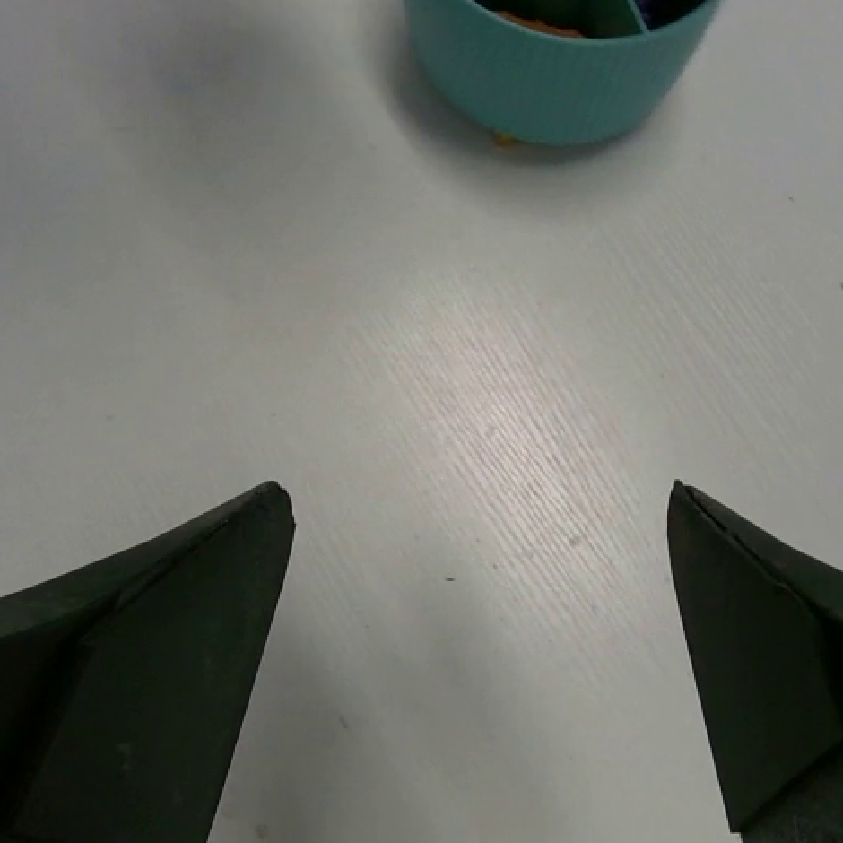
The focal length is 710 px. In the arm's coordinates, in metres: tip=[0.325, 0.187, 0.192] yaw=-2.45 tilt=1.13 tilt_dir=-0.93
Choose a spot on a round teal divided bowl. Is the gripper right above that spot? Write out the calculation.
Round teal divided bowl: pixel (537, 88)
Going straight down, the gripper lands at: (447, 549)
Error right in the picture ≈ 0.029 m
Error up in the picture ≈ 0.187 m
Picture right, in the arm's axes = (cos(yaw), sin(yaw)) = (cos(-2.45), sin(-2.45)) = (-0.770, -0.638)
Picture up, in the arm's axes = (-sin(yaw), cos(yaw)) = (0.638, -0.770)
Move = error right * picture right + error up * picture up = 0.029 * (-0.770, -0.638) + 0.187 * (0.638, -0.770) = (0.097, -0.162) m
Goal = tip + move = (0.325, 0.187) + (0.097, -0.162) = (0.422, 0.025) m
Distance to move = sqrt(0.097^2 + (-0.162)^2) = 0.189 m
Lined up (within 0.02 m)? 0.189 >= 0.02, so no
